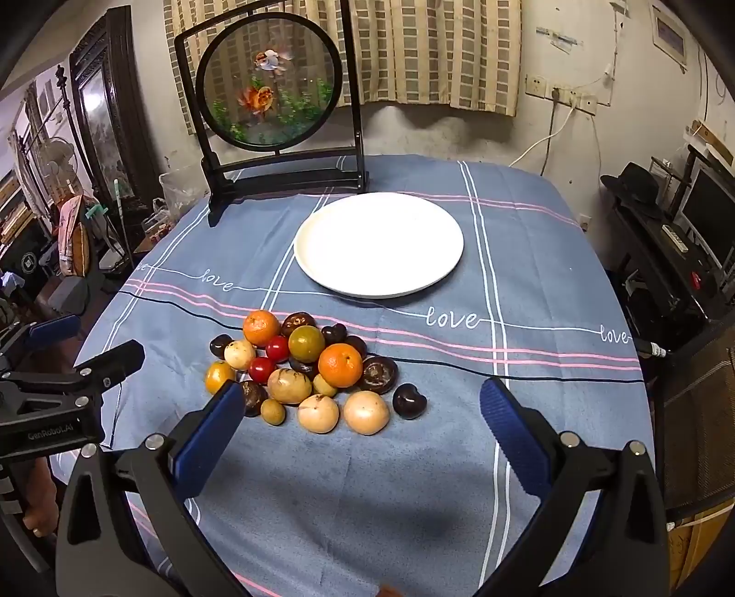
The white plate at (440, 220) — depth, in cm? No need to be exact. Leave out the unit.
44

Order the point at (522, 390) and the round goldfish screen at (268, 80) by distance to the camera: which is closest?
point at (522, 390)

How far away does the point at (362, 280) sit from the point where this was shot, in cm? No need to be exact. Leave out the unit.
39

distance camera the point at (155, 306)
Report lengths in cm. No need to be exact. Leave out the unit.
39

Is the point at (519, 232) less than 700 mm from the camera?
Yep.

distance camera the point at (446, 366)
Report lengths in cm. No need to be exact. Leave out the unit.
29

